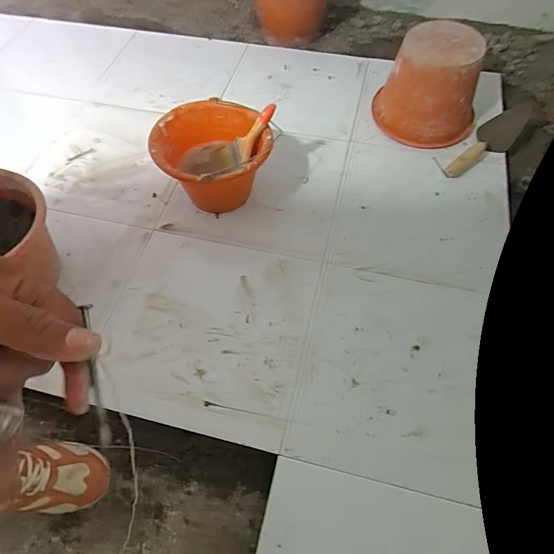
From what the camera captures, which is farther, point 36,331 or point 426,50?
point 426,50

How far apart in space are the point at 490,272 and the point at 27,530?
0.999m

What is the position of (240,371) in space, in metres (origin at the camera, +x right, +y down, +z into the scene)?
(-0.069, 0.181, 0.760)

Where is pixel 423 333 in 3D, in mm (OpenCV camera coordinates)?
(292, 112, 794)

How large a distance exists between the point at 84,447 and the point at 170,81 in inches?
43.92

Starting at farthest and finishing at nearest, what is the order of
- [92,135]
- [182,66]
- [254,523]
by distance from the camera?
[182,66]
[92,135]
[254,523]

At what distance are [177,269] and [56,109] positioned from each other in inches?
29.70

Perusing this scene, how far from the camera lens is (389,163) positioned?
1047 millimetres

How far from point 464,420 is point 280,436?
325mm

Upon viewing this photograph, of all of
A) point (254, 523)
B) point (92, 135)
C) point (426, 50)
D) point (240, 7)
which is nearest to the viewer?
point (254, 523)

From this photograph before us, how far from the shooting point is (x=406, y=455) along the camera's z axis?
2.236 ft

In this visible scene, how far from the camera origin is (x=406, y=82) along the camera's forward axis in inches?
39.62

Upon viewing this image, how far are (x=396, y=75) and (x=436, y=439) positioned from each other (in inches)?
34.16

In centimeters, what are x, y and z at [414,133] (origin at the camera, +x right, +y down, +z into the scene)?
(36.8, -38.5, 107.1)

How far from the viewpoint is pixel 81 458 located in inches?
26.95

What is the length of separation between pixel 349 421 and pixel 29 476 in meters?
0.527

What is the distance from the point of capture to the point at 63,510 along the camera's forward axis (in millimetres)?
665

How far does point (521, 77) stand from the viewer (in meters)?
1.374

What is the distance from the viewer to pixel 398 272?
2.864ft

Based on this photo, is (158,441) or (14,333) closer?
(14,333)

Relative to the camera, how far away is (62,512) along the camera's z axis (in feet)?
2.230

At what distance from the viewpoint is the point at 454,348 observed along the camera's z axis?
0.772 m

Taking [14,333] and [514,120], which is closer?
[14,333]
